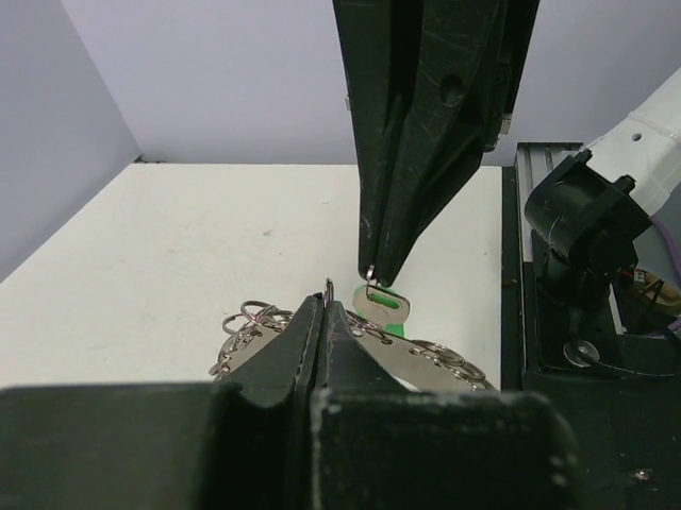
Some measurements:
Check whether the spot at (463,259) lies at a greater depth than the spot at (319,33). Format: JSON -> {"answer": false}
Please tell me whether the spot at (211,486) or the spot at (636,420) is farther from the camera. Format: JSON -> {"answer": "spot at (636,420)"}
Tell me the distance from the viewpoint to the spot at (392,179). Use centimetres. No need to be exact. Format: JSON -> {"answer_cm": 16}
